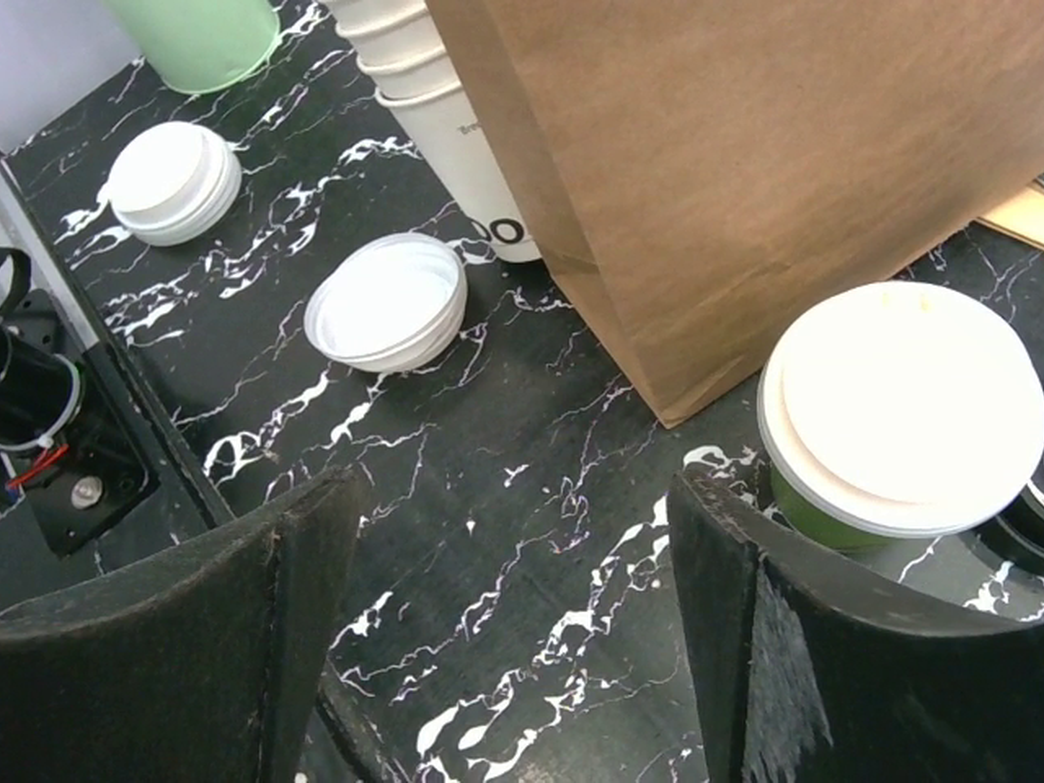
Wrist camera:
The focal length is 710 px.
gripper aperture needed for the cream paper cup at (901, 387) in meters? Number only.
0.089
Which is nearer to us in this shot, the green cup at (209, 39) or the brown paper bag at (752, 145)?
brown paper bag
